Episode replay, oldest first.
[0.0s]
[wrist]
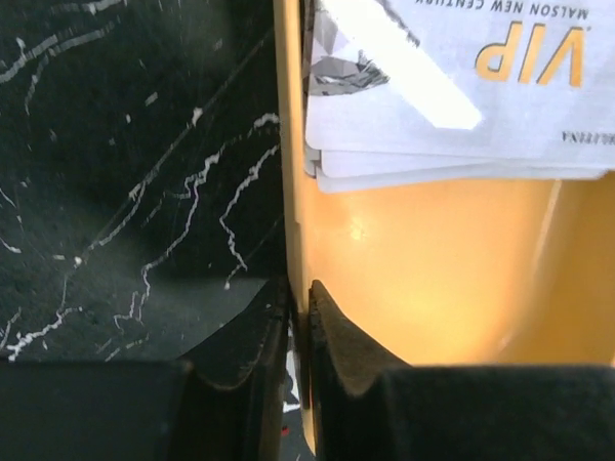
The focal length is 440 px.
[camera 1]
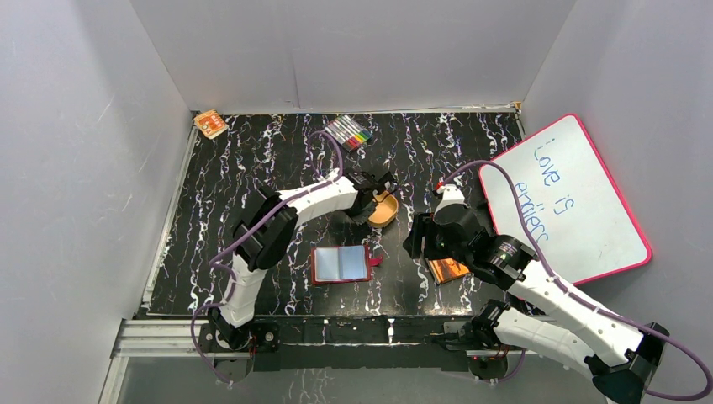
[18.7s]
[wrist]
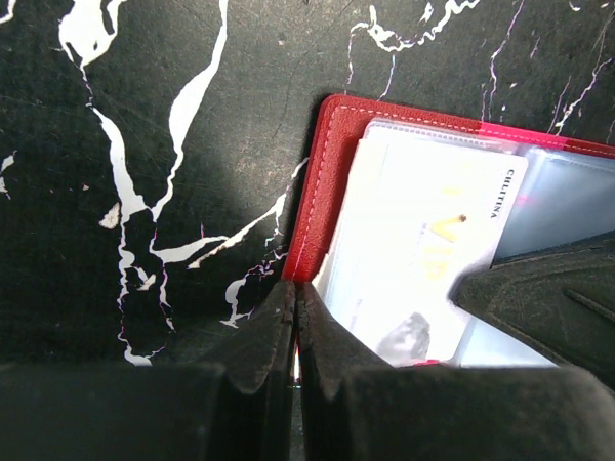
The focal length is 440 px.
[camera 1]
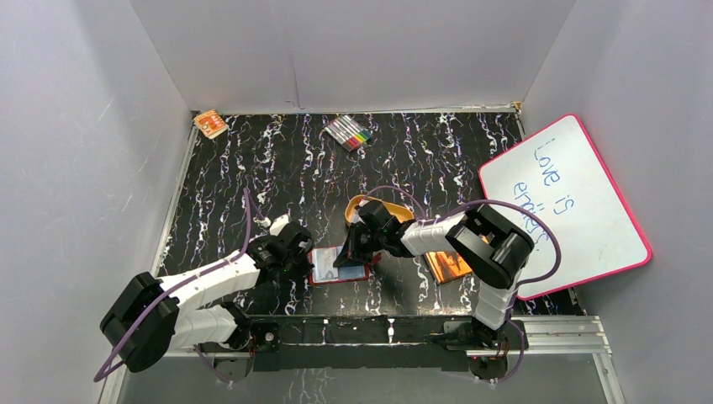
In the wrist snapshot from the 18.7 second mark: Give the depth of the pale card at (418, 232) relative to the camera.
Around 15.0 centimeters.
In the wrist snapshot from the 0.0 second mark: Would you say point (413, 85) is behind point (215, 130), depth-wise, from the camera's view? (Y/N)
N.
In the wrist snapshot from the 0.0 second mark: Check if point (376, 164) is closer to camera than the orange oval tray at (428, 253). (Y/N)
Y.
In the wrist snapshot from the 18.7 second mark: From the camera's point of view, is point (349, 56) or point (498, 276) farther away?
Point (498, 276).
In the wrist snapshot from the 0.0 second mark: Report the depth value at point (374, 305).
Around 16.4 centimeters.
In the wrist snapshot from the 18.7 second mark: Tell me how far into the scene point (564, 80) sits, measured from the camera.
Around 15.6 centimeters.
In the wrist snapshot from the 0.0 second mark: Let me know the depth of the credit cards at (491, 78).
Around 10.3 centimeters.
